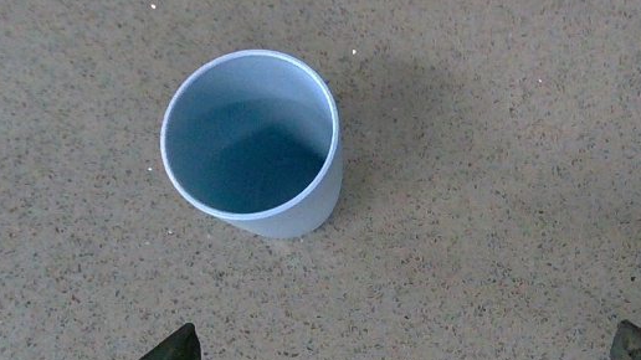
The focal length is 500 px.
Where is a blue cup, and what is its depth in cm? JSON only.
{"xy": [249, 138], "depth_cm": 27.4}
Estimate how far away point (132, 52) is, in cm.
34.6
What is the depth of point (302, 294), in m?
0.299
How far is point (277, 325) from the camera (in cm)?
29.5
